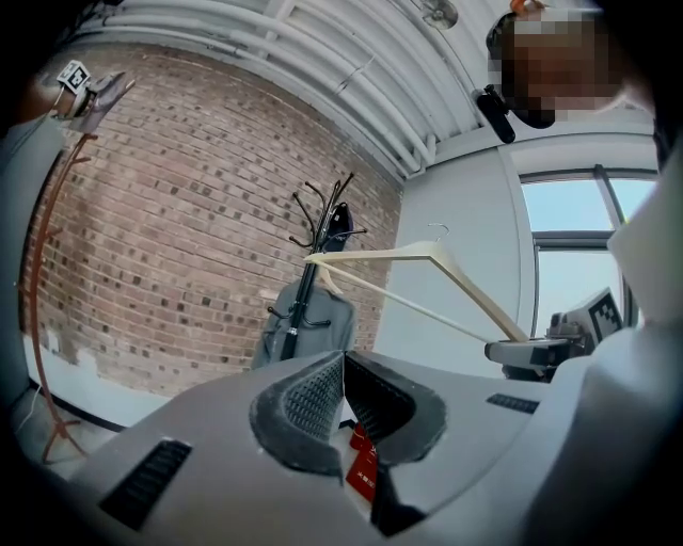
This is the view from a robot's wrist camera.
the spot at pixel (202,272)/the spot at pixel (408,191) closer to camera = the spot at pixel (202,272)
proximity winner the spot at pixel (334,315) vs the spot at pixel (384,387) = the spot at pixel (384,387)
camera range to the spot at pixel (478,245) = 96.6 centimeters
the spot at pixel (364,204) depth = 128.4 centimeters
camera-to-spot at pixel (321,247) distance = 71.4 centimeters
